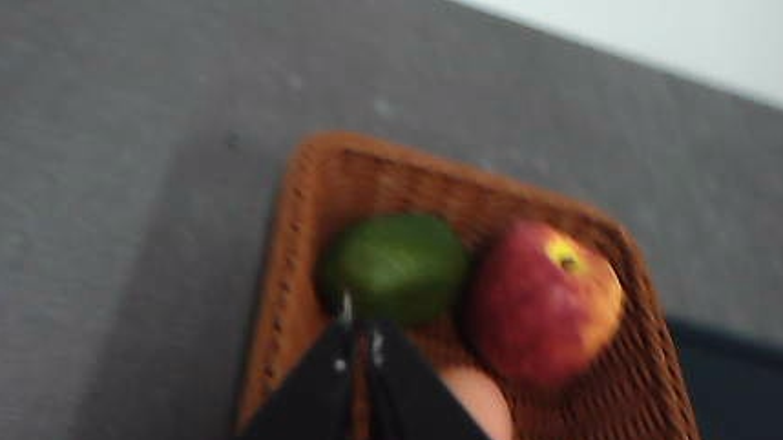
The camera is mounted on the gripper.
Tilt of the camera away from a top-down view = 49 deg
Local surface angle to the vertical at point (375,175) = 16 deg
